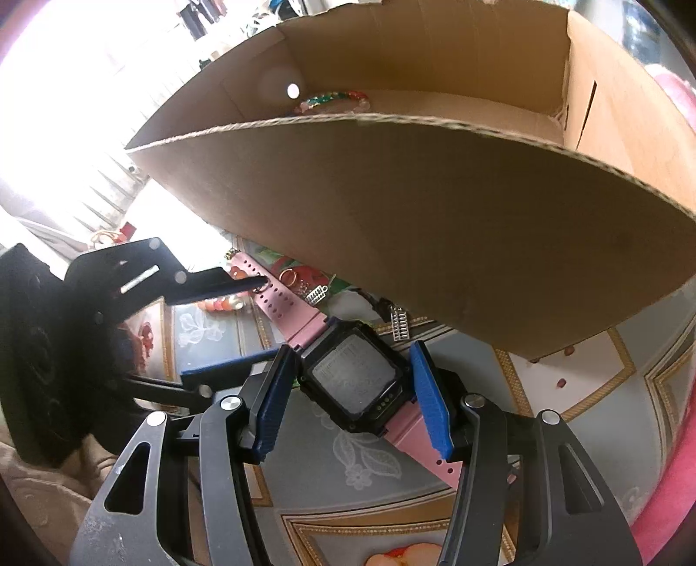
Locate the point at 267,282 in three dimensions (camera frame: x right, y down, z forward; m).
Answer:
(-0.056, -0.002, 0.162)

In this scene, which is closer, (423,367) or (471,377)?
(423,367)

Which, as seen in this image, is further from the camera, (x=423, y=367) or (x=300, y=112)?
(x=300, y=112)

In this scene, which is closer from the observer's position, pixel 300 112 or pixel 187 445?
pixel 187 445

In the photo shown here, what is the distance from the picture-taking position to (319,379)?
10.9cm

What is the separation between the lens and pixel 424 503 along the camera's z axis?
0.322ft

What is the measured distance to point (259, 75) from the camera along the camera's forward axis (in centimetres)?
21.4

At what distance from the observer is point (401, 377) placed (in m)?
0.105

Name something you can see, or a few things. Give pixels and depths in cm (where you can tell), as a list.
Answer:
- watch (355, 379): 10.7 cm
- box (392, 209)

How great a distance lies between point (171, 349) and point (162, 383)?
64mm

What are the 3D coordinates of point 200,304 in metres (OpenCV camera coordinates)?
(-0.123, 0.014, 0.183)

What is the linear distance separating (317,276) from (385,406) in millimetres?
95

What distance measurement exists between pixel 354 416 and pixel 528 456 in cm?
7.0

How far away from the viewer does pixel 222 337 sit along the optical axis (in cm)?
17.3

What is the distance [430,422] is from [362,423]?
37 millimetres

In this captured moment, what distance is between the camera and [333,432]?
12.9 centimetres

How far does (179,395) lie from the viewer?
127 millimetres

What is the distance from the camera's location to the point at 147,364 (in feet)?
0.591
